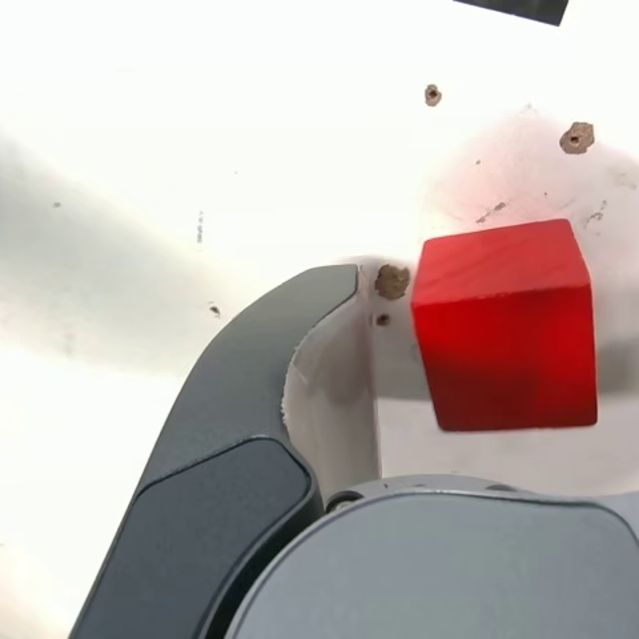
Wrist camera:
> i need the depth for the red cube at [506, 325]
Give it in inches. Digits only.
4.5
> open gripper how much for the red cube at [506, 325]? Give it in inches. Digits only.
1.5
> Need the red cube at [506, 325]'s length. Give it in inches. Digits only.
2.2
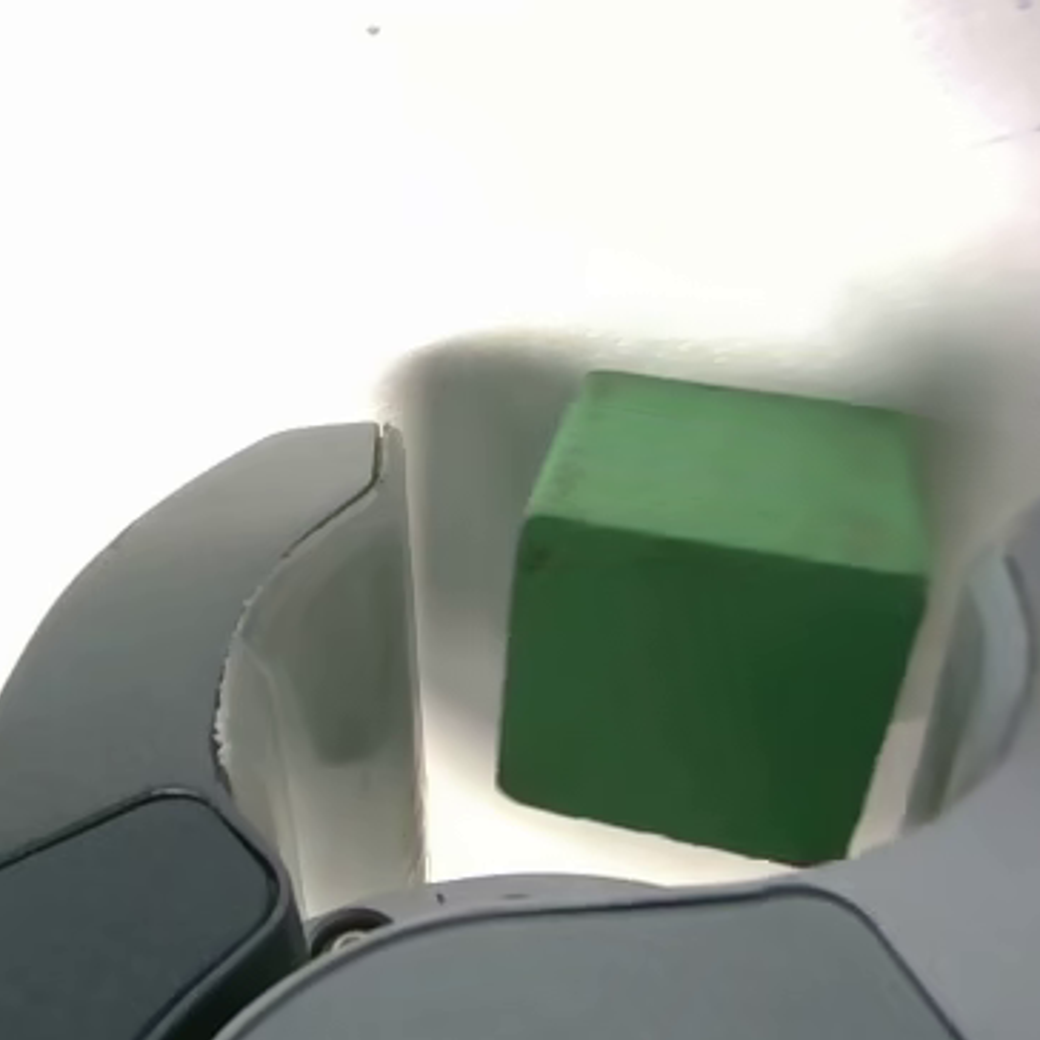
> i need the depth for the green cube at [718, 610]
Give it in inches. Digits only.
4.2
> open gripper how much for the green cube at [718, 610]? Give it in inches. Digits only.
1.5
